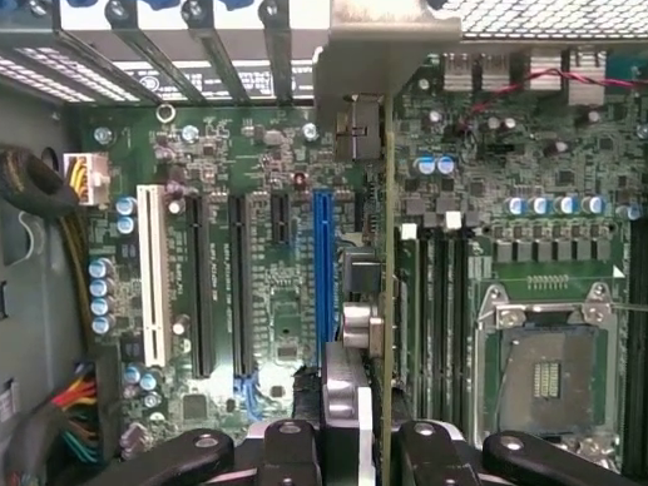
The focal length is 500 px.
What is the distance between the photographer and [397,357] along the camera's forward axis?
250 millimetres

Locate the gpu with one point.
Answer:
(389, 307)

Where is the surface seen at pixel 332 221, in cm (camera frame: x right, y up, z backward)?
(0.4, 1.1, -24.3)

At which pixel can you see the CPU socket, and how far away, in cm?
(542, 376), 25.7 cm

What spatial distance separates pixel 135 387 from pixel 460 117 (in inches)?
8.15

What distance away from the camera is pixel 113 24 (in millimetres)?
130

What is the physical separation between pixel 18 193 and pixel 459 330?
0.666 feet

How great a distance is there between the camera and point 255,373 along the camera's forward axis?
24.9 centimetres

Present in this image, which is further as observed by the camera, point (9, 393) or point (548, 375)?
point (548, 375)

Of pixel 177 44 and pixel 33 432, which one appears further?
pixel 33 432

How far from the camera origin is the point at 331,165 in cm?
24.3

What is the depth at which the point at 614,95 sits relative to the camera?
0.812ft

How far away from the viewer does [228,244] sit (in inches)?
9.56

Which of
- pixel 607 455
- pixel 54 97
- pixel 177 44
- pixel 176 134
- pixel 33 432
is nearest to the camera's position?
pixel 177 44

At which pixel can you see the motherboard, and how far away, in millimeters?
[261,219], 244 millimeters

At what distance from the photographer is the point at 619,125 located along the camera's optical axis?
24.9 centimetres

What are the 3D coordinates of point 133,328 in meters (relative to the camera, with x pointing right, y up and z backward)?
(-0.094, -0.042, -0.243)

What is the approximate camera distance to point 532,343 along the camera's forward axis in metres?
0.254

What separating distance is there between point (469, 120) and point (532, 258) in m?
0.077
